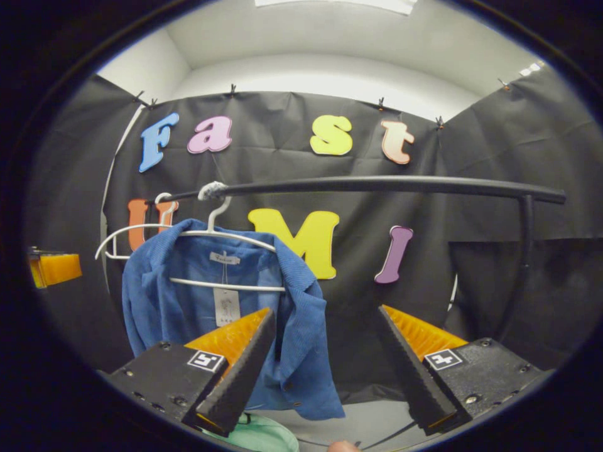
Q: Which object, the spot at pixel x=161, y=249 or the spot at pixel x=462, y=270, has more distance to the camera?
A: The spot at pixel x=462, y=270
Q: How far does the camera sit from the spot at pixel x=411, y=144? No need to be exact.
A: 836 millimeters
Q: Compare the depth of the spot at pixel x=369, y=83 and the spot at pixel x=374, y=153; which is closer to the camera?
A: The spot at pixel x=374, y=153
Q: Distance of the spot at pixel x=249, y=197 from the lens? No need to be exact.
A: 754 millimeters
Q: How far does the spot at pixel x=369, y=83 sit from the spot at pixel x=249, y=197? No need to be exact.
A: 1215 millimeters
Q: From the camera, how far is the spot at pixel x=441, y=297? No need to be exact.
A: 799 millimeters
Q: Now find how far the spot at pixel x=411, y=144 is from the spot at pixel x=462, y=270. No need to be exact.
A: 762 millimeters
